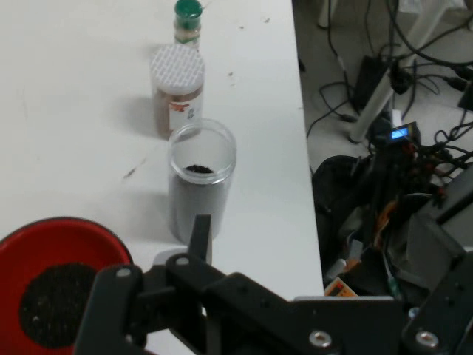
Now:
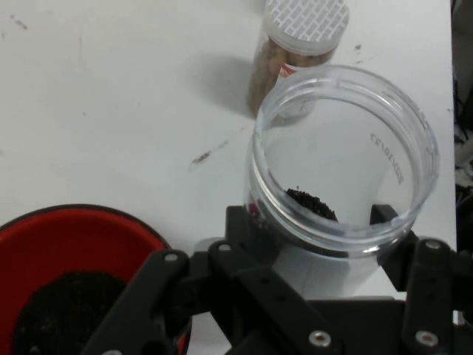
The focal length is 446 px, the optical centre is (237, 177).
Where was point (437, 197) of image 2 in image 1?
[295, 170]
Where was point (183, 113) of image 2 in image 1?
[110, 144]
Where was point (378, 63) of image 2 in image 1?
[245, 83]
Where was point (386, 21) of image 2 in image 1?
[248, 51]
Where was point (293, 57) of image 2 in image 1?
[175, 97]
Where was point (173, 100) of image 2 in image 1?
[101, 135]
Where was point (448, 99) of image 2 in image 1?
[297, 101]
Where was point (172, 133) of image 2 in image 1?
[105, 159]
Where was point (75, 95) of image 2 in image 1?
[27, 145]
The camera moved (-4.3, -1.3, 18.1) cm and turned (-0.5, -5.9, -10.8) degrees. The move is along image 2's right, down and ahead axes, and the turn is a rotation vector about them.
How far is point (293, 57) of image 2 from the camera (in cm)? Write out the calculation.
In image 1: (175, 97)
Lens distortion: small
Without the rotation = (175, 97) rotated by (0.5, 5.9, 10.8) degrees = (237, 88)
Parallax in x = 237 - 293 = -56 px
Pixels from centre = 237 - 237 = 0 px
Depth = (focal length · move right - pixels from centre · move ahead) / parallax = (446 · (-4.3) - 0 · 18.1) / (-56) = (-1917.8 - 0) / (-56) = -1917.8 / (-56) = 34.2 cm
